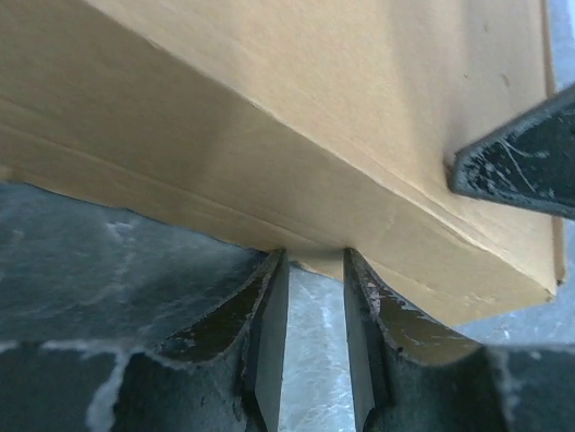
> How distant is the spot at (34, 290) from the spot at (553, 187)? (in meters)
0.136 meters
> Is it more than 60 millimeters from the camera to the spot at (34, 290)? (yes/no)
yes
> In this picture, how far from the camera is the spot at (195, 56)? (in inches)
3.0 inches
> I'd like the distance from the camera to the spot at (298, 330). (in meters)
0.155 meters
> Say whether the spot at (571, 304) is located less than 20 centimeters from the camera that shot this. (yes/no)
no
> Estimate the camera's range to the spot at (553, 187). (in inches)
4.4 inches
